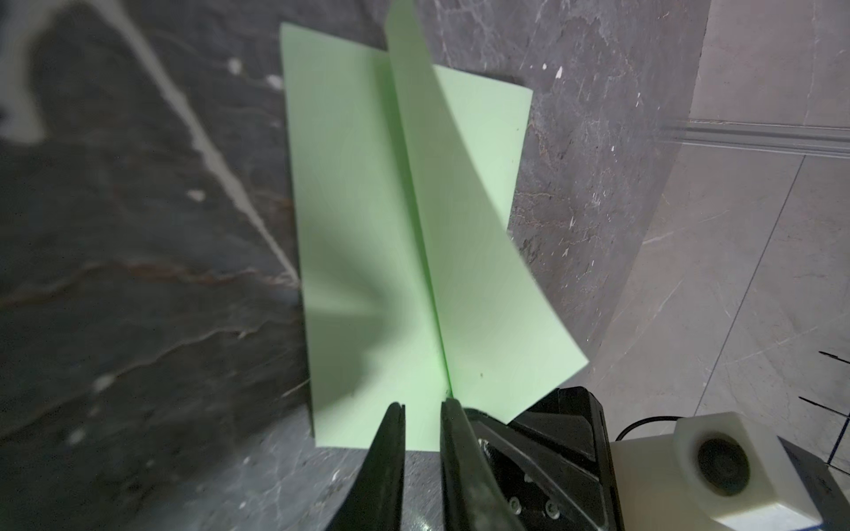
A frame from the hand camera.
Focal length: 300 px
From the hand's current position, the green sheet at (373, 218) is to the left.
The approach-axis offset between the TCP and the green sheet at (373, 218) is 1.9 centimetres.
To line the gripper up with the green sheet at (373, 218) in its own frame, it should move 1.3 centimetres to the left and 5.7 centimetres up.
